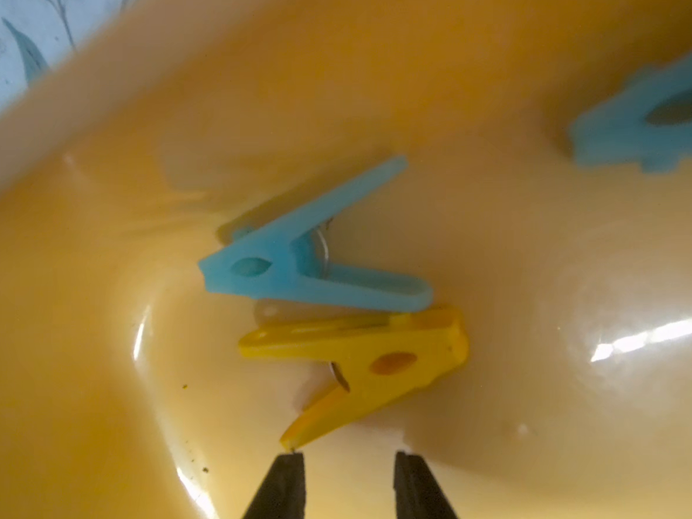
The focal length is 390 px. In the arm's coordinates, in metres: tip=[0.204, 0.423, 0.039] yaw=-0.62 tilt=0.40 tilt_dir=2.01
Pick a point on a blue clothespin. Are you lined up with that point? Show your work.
Blue clothespin: pixel (307, 271)
Going straight down, the gripper lands at: (369, 436)
Error right in the image ≈ -0.012 m
Error up in the image ≈ 0.047 m
Image right, in the arm's axes = (cos(yaw), sin(yaw)) = (cos(-0.62), sin(-0.62)) = (0.814, -0.581)
Image up, in the arm's axes = (-sin(yaw), cos(yaw)) = (0.581, 0.814)
Move = error right × image right + error up × image up = -0.012 × (0.814, -0.581) + 0.047 × (0.581, 0.814) = (0.018, 0.045) m
Target = tip + move = (0.204, 0.423) + (0.018, 0.045) = (0.222, 0.468) m
Distance to move = √(0.018² + 0.045²) = 0.048 m
Lined up (within 0.02 m)? 0.048 ≥ 0.02, so no
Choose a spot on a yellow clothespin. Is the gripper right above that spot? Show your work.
Yellow clothespin: pixel (362, 367)
Going straight down, the gripper lands at: (369, 436)
Error right in the image ≈ 0.000 m
Error up in the image ≈ 0.023 m
Image right, in the arm's axes = (cos(yaw), sin(yaw)) = (cos(-0.62), sin(-0.62)) = (0.814, -0.581)
Image up, in the arm's axes = (-sin(yaw), cos(yaw)) = (0.581, 0.814)
Move = error right × image right + error up × image up = 0.000 × (0.814, -0.581) + 0.023 × (0.581, 0.814) = (0.013, 0.019) m
Target = tip + move = (0.204, 0.423) + (0.013, 0.019) = (0.217, 0.442) m
Distance to move = √(0.013² + 0.019²) = 0.023 m
Lined up (within 0.02 m)? 0.023 ≥ 0.02, so no
